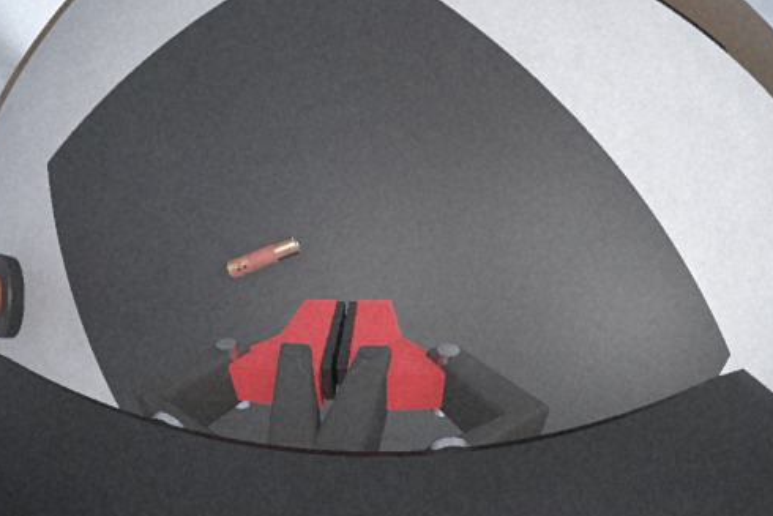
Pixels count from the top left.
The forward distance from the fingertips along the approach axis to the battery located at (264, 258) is 8.7 cm.
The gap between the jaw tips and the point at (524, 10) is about 28.6 cm.
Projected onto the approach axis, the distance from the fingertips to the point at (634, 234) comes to 9.1 cm.
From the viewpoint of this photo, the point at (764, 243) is 17.3 cm away.
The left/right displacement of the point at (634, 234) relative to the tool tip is 18.0 cm to the right.
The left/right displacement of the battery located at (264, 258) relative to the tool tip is 5.7 cm to the left.
